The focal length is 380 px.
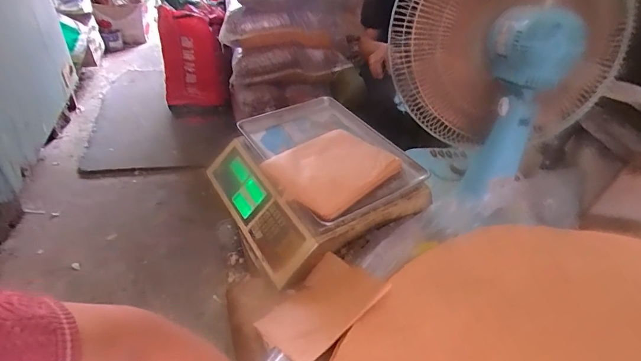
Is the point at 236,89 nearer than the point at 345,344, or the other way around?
the point at 345,344

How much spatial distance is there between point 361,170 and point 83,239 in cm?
107.2

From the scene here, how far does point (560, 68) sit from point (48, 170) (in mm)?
1666

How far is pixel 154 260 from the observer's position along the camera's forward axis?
49.61 inches

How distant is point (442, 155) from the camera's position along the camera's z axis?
0.873 m

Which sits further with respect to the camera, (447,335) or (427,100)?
(427,100)

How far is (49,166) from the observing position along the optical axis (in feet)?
4.857

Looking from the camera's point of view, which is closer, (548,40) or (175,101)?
(548,40)

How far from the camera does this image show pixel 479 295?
1.674 feet

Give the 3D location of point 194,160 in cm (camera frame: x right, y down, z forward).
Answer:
(-53.4, -8.4, 162.1)

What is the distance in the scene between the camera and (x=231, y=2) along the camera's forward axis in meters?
1.383

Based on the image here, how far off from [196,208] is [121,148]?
0.481 metres

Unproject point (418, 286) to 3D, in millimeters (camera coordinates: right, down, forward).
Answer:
(134, 145, 523)

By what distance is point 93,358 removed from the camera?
29.7cm

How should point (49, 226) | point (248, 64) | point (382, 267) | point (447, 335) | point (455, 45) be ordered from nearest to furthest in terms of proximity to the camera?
point (447, 335) → point (382, 267) → point (455, 45) → point (49, 226) → point (248, 64)

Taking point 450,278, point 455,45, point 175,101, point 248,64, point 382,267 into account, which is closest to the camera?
point 450,278

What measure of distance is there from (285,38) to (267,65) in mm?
142

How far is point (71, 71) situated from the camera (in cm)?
147.4

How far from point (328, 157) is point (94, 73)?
192.5 centimetres

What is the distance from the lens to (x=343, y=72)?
1.564m

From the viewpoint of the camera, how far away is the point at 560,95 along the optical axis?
0.711 metres

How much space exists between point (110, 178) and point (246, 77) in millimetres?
660

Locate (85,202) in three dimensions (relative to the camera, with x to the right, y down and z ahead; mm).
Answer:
(-858, 81, 1393)
